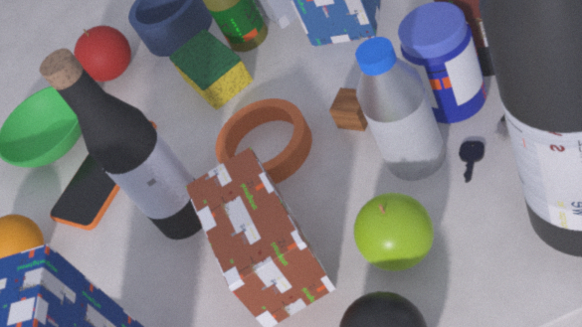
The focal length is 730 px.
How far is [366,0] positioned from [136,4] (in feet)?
1.042

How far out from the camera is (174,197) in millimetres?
686

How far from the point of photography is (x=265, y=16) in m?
0.894

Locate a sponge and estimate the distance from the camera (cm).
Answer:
(211, 69), 80.7 cm

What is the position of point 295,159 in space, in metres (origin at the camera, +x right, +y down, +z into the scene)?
(0.005, -0.004, 0.721)

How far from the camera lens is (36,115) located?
0.917 metres

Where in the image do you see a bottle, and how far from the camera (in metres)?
(398, 111), 0.599 metres

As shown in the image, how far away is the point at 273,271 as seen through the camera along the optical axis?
0.584m

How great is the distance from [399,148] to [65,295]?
30.2cm

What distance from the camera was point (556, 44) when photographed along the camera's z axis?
0.402 m

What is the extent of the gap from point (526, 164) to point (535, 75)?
0.104m

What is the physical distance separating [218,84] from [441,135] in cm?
25.4

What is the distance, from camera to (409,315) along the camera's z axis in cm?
53.5

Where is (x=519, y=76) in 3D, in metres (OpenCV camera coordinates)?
(0.133, -0.051, 0.437)

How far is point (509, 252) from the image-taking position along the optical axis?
0.598m

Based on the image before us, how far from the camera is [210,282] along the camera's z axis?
68.5cm
